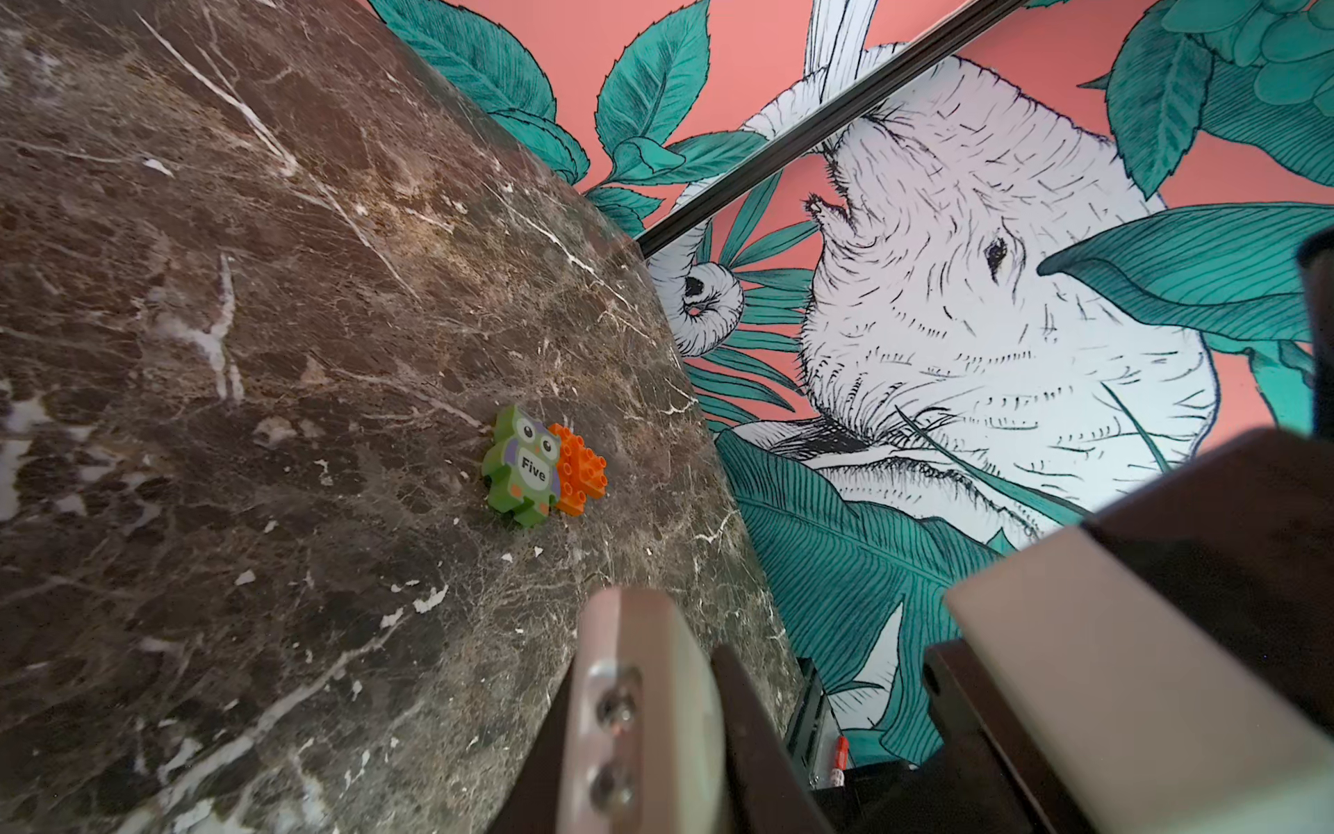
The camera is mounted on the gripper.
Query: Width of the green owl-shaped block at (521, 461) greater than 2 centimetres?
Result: yes
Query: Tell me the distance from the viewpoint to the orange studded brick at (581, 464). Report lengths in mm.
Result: 365 millimetres
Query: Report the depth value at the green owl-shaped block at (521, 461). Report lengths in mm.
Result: 308 millimetres
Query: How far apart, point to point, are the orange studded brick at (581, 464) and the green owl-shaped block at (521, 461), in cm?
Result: 6 centimetres
